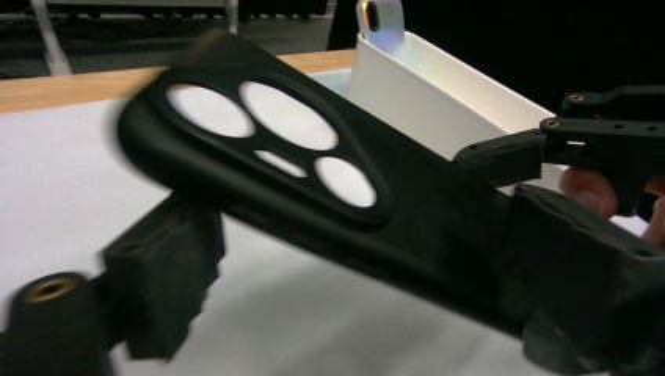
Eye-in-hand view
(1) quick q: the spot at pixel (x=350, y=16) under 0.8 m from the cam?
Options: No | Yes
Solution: No
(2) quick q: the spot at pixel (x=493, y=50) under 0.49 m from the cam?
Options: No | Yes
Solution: No
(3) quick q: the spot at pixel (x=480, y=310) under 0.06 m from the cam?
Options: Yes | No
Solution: No
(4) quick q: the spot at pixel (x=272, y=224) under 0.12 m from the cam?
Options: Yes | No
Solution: Yes
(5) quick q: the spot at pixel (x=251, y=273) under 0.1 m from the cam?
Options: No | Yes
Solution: No
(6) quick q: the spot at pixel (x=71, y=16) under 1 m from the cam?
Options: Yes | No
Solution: No
